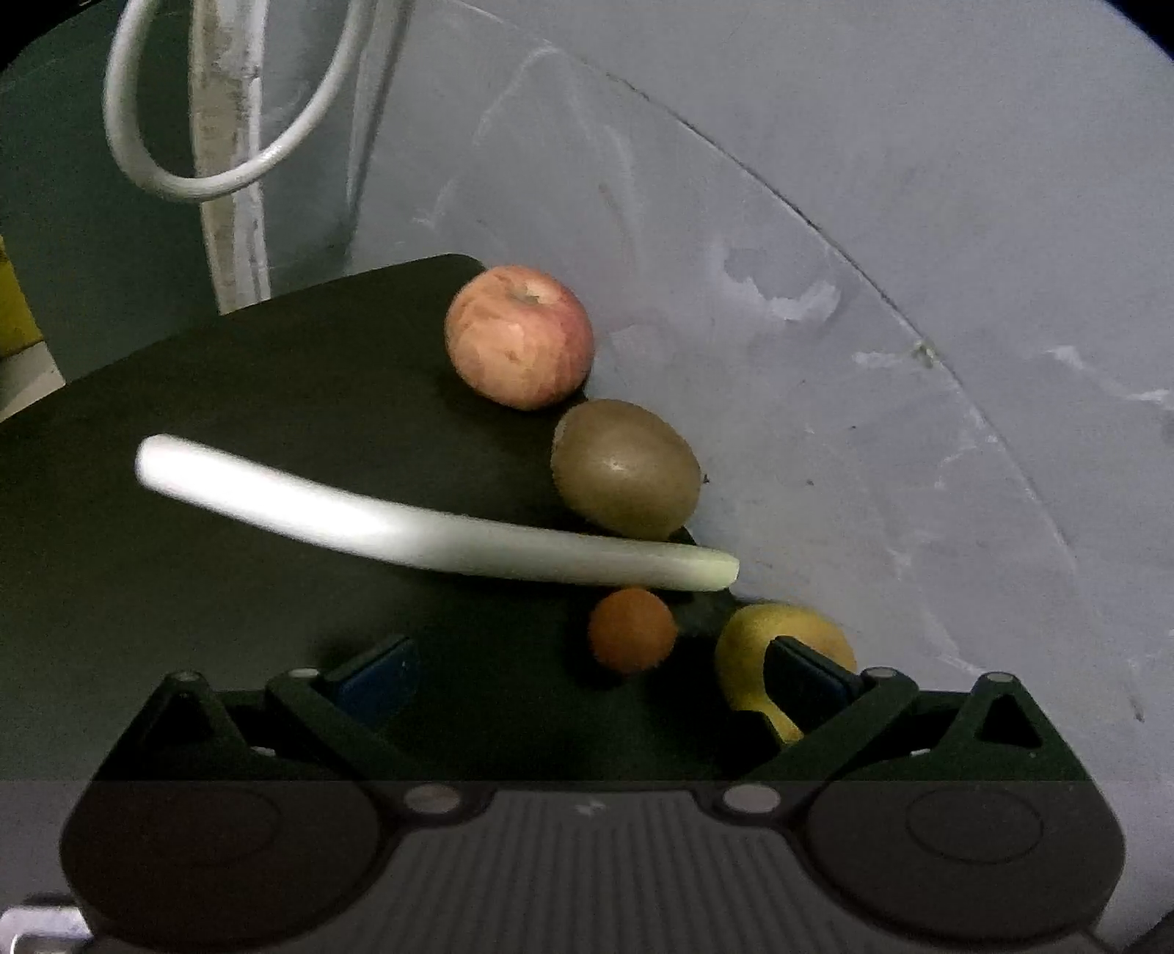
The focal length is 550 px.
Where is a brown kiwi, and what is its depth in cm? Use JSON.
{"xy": [626, 470], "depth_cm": 20.8}
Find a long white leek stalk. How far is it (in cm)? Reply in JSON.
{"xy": [412, 525], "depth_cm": 18.6}
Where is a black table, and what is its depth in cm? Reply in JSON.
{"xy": [184, 602], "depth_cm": 16.0}
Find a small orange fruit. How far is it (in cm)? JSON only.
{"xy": [633, 630], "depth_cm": 19.3}
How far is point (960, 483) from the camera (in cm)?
14.7
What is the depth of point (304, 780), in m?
0.060
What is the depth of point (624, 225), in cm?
21.1
